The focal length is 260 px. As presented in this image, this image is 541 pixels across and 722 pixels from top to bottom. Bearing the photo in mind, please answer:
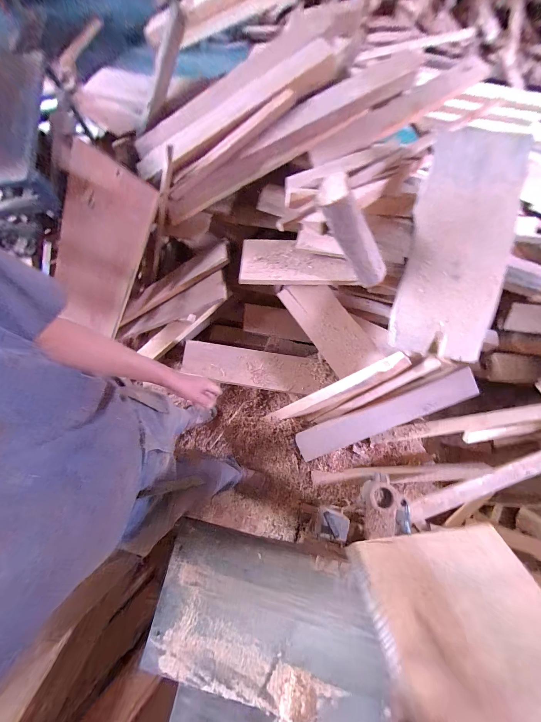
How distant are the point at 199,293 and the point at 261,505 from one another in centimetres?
100.1

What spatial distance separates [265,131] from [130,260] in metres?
0.786

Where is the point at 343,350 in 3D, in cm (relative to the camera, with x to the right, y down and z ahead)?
(31.2, -4.7, 109.9)

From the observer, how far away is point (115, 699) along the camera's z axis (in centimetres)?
70.9

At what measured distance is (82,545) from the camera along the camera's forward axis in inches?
10.73

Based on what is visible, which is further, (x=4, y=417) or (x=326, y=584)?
(x=326, y=584)

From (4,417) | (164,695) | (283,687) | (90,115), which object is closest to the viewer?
(4,417)

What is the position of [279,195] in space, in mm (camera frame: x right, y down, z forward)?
(35, -660, 1029)

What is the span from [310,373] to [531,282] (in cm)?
85.8

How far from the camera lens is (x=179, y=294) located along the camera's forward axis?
1.288m

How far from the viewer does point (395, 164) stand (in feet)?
3.342

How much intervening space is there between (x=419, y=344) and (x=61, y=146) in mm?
1571

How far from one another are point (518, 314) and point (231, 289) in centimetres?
127.1

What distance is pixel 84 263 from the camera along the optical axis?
1190 millimetres

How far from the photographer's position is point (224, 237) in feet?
3.892

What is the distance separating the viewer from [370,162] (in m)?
0.978

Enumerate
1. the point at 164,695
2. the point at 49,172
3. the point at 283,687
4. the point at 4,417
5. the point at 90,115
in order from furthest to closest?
the point at 90,115
the point at 49,172
the point at 164,695
the point at 283,687
the point at 4,417

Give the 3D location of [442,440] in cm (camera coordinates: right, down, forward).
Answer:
(85.7, 39.6, 128.1)

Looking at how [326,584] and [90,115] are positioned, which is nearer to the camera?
[326,584]

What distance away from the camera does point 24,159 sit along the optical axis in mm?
931

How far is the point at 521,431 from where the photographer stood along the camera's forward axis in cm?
104.9

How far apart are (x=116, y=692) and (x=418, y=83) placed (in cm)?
234.7

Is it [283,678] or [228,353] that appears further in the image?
[228,353]
